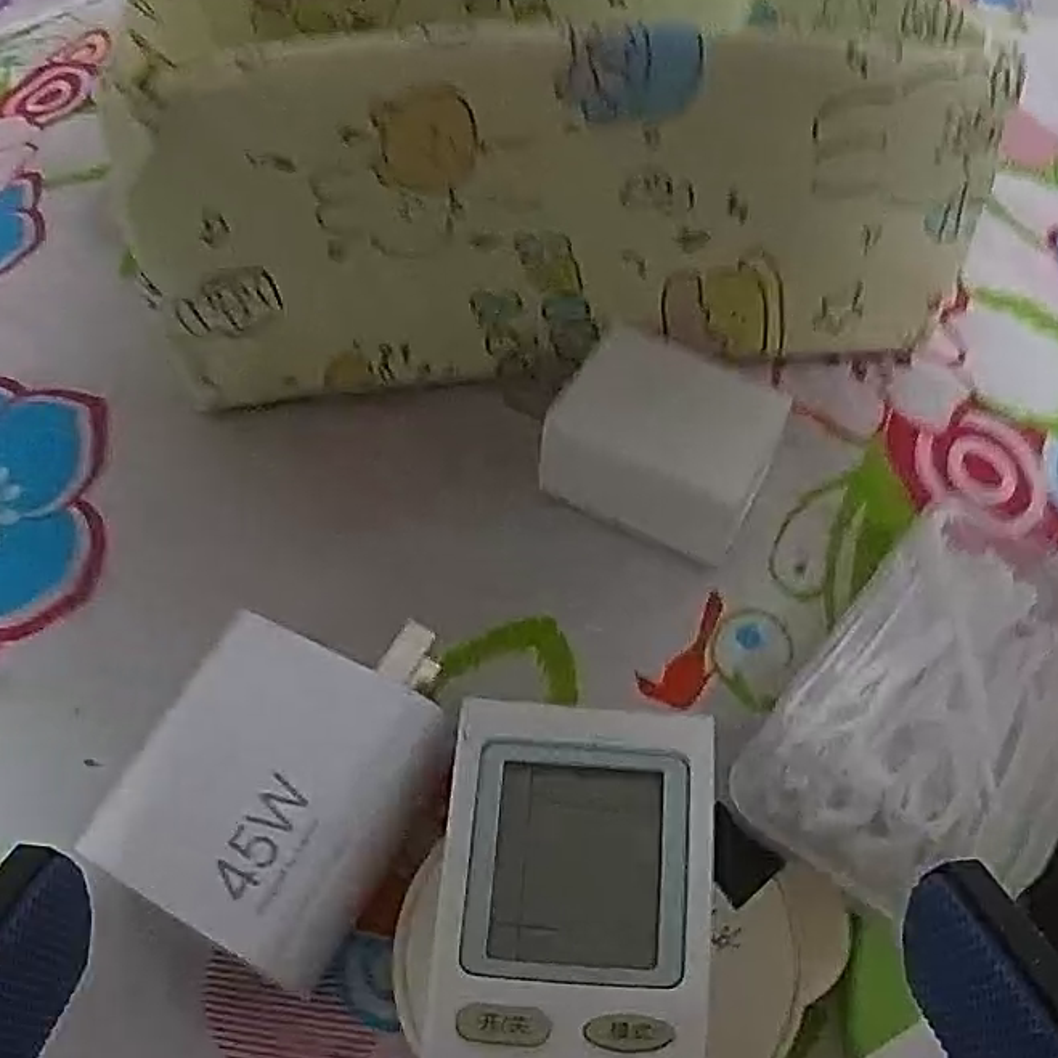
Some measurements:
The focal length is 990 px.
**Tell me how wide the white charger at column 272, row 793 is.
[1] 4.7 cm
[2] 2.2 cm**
[1]

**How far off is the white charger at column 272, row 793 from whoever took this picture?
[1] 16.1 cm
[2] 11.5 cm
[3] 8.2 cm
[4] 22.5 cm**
[1]

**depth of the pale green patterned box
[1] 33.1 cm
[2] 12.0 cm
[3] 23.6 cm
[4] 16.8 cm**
[4]

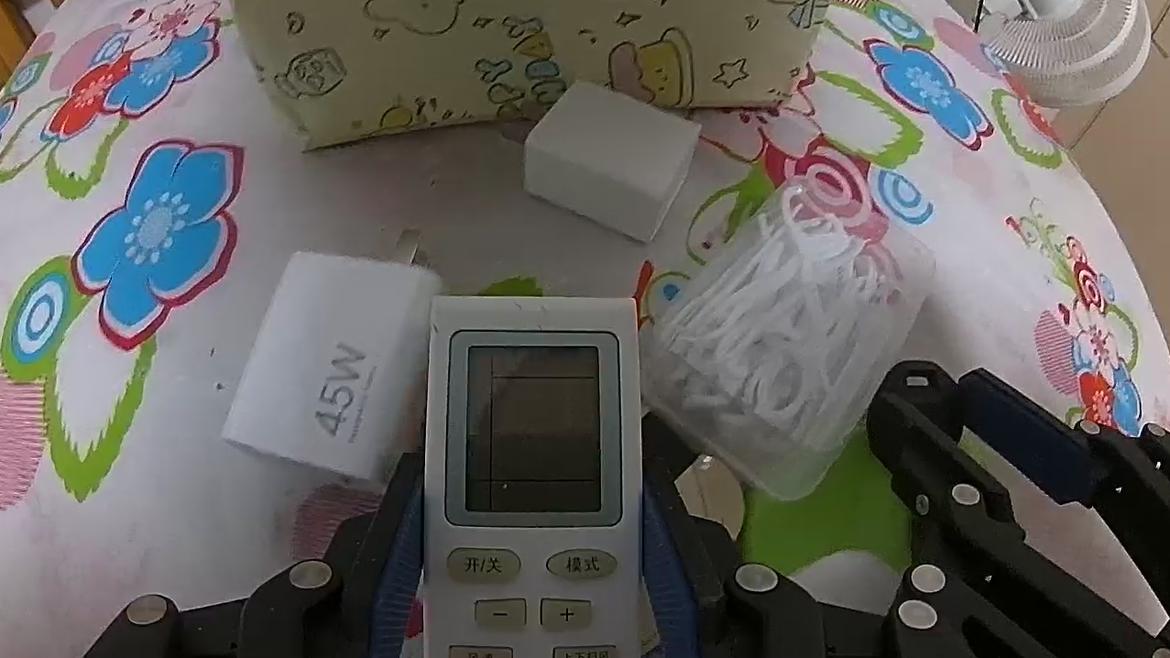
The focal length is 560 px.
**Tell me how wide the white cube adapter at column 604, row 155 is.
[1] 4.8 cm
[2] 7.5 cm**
[1]

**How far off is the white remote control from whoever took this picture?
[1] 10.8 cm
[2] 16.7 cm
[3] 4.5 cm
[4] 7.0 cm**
[1]

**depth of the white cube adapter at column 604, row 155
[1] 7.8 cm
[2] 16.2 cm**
[2]

